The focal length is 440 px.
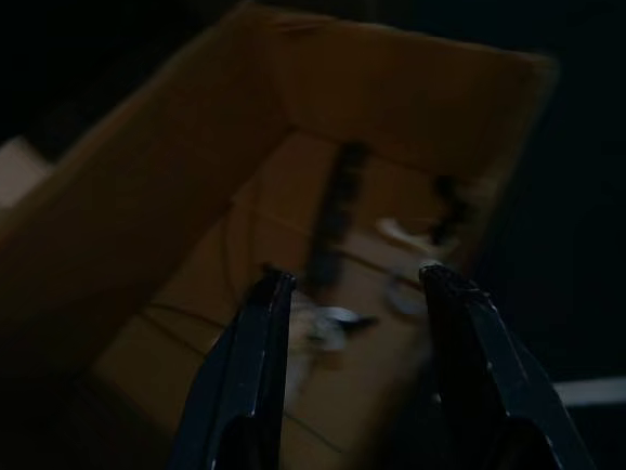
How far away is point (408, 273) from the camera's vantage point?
417 millimetres

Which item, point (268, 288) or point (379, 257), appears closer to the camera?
point (268, 288)

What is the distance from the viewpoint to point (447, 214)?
442mm

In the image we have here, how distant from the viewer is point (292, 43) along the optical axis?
0.436 metres

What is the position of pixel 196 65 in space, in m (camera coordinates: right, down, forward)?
(-0.105, -0.154, 0.402)

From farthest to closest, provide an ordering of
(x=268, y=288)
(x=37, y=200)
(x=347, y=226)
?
1. (x=347, y=226)
2. (x=37, y=200)
3. (x=268, y=288)

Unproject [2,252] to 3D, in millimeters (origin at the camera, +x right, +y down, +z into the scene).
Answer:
(-221, 13, 323)

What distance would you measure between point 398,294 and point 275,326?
339 mm

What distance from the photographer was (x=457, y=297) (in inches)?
3.38

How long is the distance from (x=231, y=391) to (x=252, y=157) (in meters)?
0.459

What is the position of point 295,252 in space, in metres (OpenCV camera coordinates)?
(-0.018, 0.018, 0.460)

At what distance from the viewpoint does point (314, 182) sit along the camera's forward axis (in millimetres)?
505

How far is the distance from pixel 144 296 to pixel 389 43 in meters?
0.338

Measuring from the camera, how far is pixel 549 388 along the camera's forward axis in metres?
0.067

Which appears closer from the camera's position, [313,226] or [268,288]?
[268,288]

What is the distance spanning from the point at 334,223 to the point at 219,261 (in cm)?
12.9

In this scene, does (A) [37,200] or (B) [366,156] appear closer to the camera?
(A) [37,200]

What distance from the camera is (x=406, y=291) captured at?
407 millimetres

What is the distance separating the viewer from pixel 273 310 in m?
0.085

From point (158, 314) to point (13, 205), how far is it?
17.2cm

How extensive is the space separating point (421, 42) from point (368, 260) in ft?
0.662

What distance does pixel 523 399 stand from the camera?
2.55 inches

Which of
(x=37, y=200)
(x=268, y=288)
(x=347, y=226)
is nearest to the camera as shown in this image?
(x=268, y=288)
